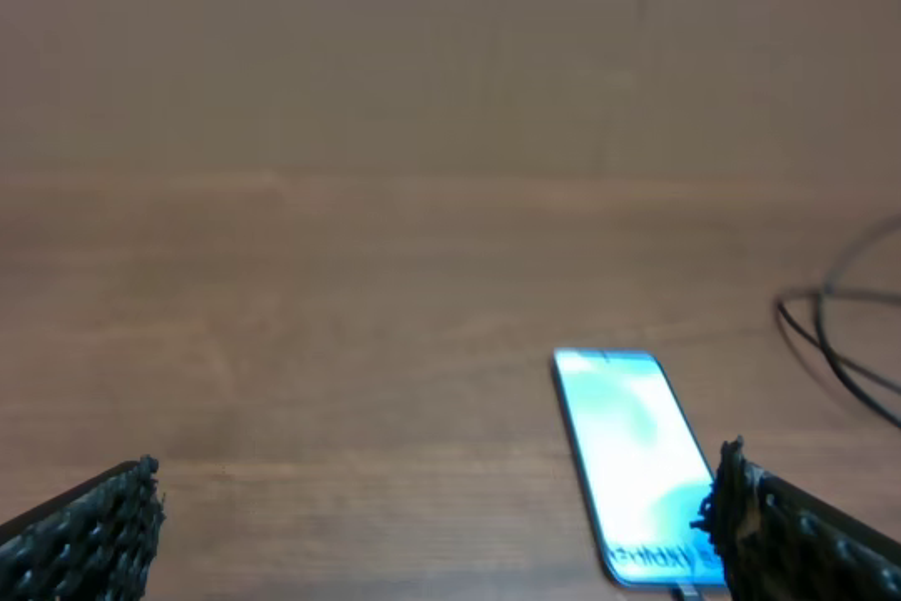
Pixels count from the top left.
My fingers vs the phone: how far apart, left to right? Answer in a sentence. It comes to 12.9 centimetres right.
Is the gripper going to be short of the phone even after moving 8 centimetres in the direction it points? Reply YES or NO. YES
